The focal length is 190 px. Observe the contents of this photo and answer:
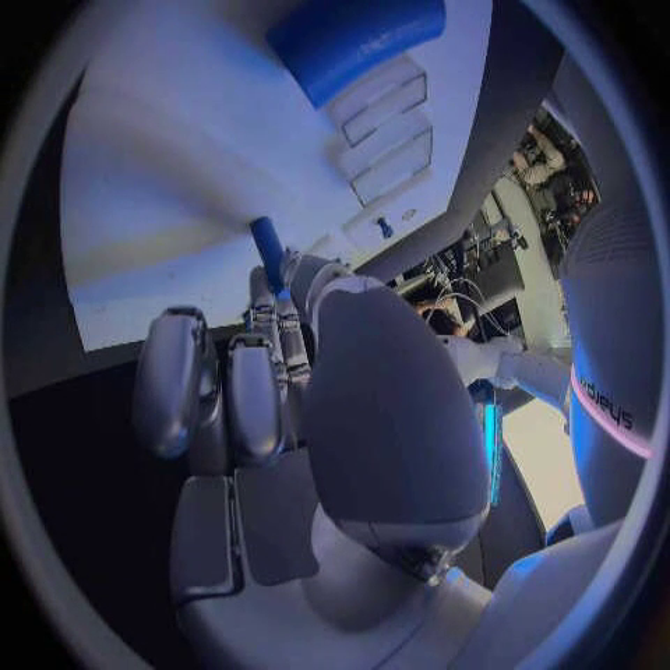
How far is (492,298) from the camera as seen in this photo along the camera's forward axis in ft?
3.768

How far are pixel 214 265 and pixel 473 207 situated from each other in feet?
1.634

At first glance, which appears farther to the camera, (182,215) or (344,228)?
(344,228)

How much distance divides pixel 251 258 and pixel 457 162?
0.786 ft

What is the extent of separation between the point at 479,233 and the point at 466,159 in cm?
143.7

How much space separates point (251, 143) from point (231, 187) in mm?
23

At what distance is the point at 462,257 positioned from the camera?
2.351 feet

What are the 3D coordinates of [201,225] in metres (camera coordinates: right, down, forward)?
(-0.077, -0.053, 0.091)

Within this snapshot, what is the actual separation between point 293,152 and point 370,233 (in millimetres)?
164

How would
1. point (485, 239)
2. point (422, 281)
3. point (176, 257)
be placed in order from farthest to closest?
point (422, 281) > point (485, 239) > point (176, 257)

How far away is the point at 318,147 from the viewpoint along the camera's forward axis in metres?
0.093

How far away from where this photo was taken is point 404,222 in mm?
246

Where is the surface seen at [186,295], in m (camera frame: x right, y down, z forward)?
(-0.131, -0.029, 0.142)

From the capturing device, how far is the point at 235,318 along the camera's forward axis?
27.4cm

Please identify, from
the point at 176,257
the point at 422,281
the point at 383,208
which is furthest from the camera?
the point at 422,281

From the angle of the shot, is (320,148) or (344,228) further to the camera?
(344,228)

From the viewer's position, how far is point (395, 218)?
21.6 cm

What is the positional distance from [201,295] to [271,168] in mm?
126

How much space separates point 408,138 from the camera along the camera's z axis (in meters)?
0.096

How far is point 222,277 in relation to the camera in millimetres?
156

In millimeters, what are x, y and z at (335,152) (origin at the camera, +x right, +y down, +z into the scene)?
(4, -95, 102)

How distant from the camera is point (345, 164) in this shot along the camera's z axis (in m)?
0.106

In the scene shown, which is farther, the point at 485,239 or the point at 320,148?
the point at 485,239
